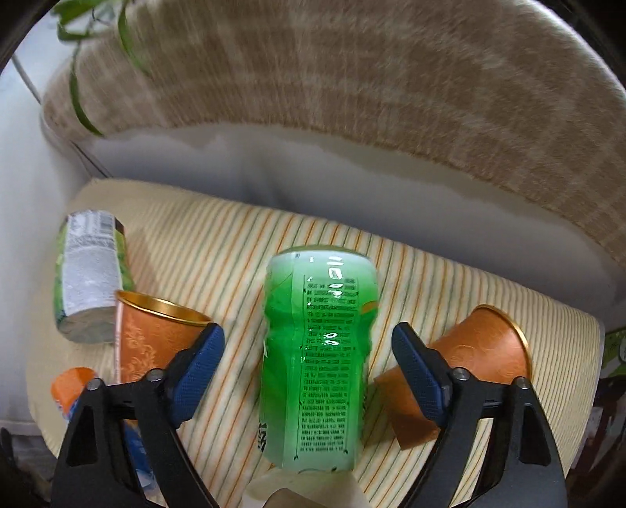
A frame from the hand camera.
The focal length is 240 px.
**Question:** Tell me if the bright green cup at (x=319, y=360) is beyond 50 millimetres from the camera.
a) Yes
b) No
**Answer:** a

**Question:** For this photo, is the surface at (x=213, y=446) or the surface at (x=467, y=358) closer to the camera?
a) the surface at (x=213, y=446)
b) the surface at (x=467, y=358)
**Answer:** b

**Question:** Give me the range from the camera to the orange cup at (x=486, y=345).
a) 95 millimetres
b) 49 millimetres
**Answer:** a

**Question:** How much distance lies between the bright green cup at (x=319, y=360) and the orange cup at (x=486, y=345), point to point?
a) 88 millimetres
b) 50 millimetres
**Answer:** a

**Question:** Compare the surface at (x=211, y=392) with the surface at (x=212, y=343): which one is closer to the camera?
a) the surface at (x=212, y=343)
b) the surface at (x=211, y=392)
**Answer:** a

**Question:** How far apart are the surface at (x=248, y=260) and the surface at (x=256, y=464) in real space, point to point?
a) 168 millimetres
b) 350 millimetres
c) 729 millimetres
**Answer:** a

